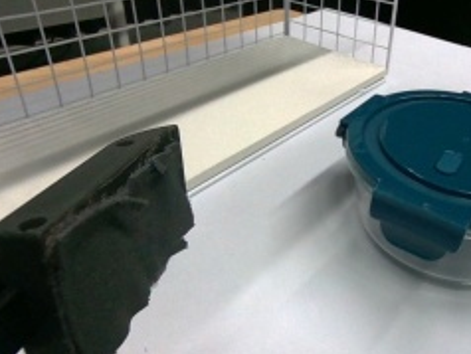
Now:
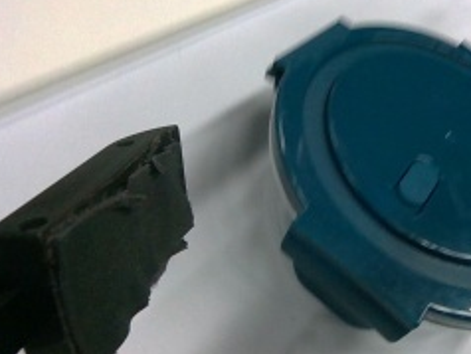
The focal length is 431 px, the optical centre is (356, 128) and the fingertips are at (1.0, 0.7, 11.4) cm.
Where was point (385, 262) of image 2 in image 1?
[435, 201]
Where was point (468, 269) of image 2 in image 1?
out of view
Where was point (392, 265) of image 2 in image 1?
[440, 202]
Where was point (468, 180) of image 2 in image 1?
out of view
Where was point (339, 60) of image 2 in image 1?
[382, 113]
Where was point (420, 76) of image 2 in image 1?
[437, 112]
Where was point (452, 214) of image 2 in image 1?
out of view
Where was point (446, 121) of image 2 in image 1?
[462, 131]
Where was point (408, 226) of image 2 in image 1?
[447, 184]
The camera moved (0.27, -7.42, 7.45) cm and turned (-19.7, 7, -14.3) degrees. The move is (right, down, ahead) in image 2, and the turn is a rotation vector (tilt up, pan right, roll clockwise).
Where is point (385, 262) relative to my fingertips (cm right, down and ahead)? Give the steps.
Same point in image 1: (435, 201)
Lens distortion: small
Corrected for the turn = (435, 201) rotated by (19.7, -7, 14.3) degrees = (380, 63)
Parallax in y = 63 - 262 = -199 px
Pixels from centre = 63 - 128 = -65 px
Depth = (focal length · move down - pixels from centre · move ahead) / parallax = (431 · (-7.42) - (-65) · 7.45) / (-199) = (-3198.02 - (-484.25)) / (-199) = -2713.77 / (-199) = 13.6 cm
Right of the camera = (x - centre x) · depth / focal length = (385 - 356) · 13.6 / 431 = 0.9 cm
Down from the camera = (y - centre y) · depth / focal length = (262 - 128) · 13.6 / 431 = 4.2 cm
From the fingertips = (right, down, depth) - fingertips = (0.9, 4.2, 13.6) - (1.0, 0.7, 11.4) = (-0.1, 3.5, 2.2) cm
If I closed now, would that point be between the fingertips? no
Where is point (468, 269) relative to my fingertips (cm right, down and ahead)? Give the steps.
Same point in image 1: out of view, so can't triangulate
Estimated depth ≈ 14.7 cm
Right of the camera = (x - centre x) · depth / focal length = (468 - 356) · 14.7 / 431 = 3.8 cm
Down from the camera = (y - centre y) · depth / focal length = (269 - 128) · 14.7 / 431 = 4.8 cm
From the fingertips = (right, down, depth) - fingertips = (3.8, 4.8, 14.7) - (1.0, 0.7, 11.4) = (2.8, 4.1, 3.3) cm
If I closed now, would that point be between the fingertips? no
